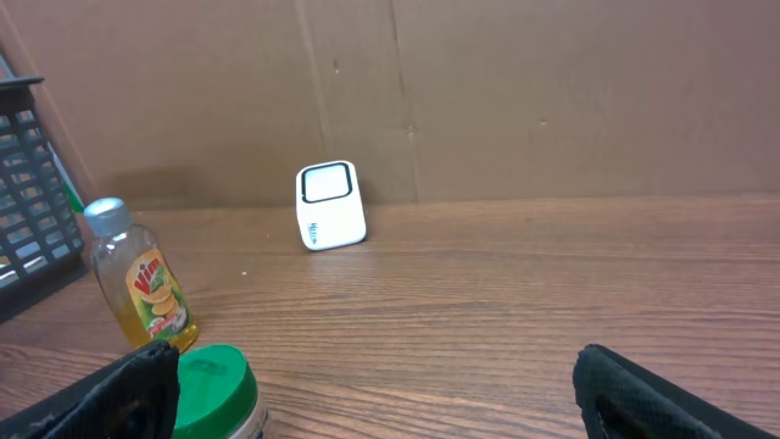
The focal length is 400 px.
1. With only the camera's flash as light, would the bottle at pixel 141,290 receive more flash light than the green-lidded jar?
no
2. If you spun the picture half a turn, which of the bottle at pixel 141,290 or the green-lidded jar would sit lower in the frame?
the bottle
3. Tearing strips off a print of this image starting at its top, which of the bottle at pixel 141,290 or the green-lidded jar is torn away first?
the bottle
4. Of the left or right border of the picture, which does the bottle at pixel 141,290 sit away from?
right
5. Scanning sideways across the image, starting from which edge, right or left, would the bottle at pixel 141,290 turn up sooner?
left
